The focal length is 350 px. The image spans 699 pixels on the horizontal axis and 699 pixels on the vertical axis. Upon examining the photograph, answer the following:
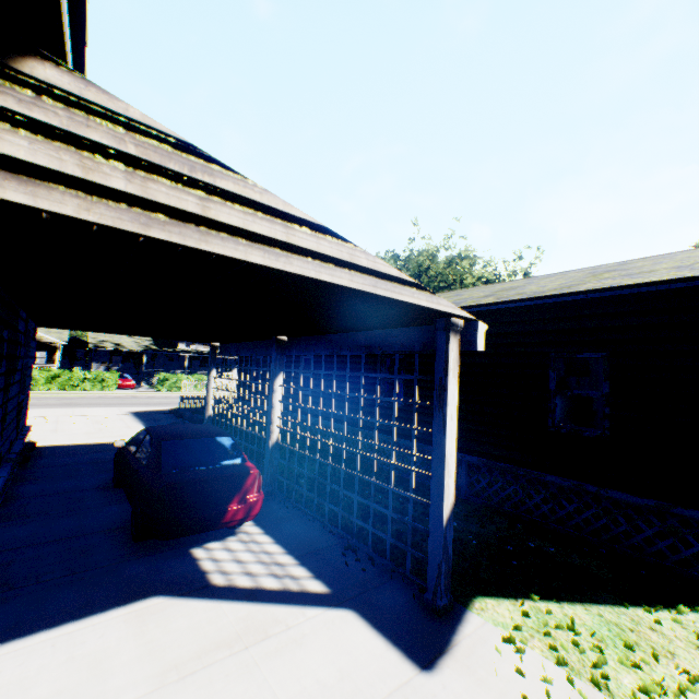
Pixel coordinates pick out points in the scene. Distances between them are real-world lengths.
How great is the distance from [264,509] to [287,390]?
8.65m

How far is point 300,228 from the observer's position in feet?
9.75

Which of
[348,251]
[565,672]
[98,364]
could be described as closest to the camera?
[348,251]

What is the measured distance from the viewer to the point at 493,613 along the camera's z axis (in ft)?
14.4

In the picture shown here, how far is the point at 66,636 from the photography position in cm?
367

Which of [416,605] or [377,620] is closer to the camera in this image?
[377,620]

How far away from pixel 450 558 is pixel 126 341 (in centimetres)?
5582

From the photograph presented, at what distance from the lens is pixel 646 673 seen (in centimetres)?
360

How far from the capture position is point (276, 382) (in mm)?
8250

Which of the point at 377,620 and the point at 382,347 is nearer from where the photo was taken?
the point at 377,620

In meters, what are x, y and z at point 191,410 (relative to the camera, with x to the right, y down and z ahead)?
(-9.68, 3.72, 21.44)

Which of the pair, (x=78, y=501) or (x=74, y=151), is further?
(x=78, y=501)

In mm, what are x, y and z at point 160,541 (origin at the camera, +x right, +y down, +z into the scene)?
(-3105, 3141, 5727)

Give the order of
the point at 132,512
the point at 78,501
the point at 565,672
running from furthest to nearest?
1. the point at 78,501
2. the point at 132,512
3. the point at 565,672

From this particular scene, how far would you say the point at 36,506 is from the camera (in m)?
6.81

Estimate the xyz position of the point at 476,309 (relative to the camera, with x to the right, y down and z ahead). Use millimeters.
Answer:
(2671, -837, 7336)

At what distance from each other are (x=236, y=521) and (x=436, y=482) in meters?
3.48

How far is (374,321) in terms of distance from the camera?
17.2 feet

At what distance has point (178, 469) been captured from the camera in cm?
571

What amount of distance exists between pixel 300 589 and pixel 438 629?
5.88ft

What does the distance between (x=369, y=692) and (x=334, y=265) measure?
12.9 feet

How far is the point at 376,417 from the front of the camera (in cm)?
566

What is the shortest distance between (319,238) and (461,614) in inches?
187
